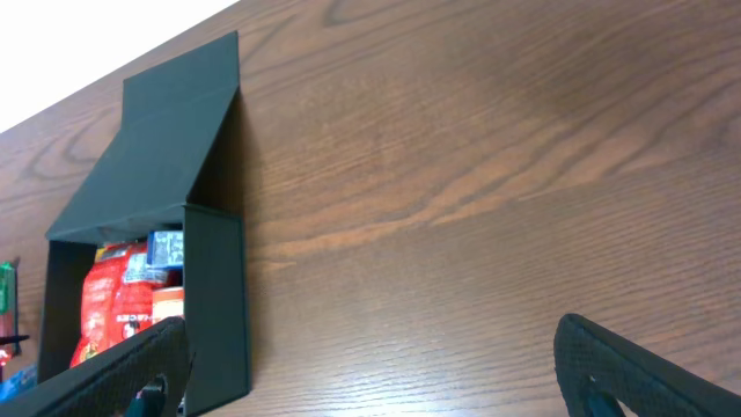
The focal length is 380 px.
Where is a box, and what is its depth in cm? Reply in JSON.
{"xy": [137, 197], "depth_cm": 37.9}
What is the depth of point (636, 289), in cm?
27.1
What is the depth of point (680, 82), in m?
0.286
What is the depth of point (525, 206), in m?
0.310
